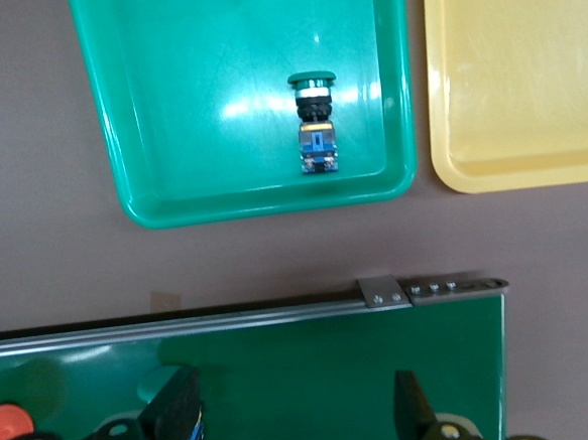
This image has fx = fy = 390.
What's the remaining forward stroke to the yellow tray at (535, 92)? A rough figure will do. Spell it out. seven inches
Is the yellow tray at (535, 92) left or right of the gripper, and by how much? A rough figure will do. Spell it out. right by eight inches
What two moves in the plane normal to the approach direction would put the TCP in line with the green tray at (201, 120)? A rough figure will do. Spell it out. left by four inches, then up by six inches
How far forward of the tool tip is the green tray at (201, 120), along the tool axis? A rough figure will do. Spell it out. seven inches
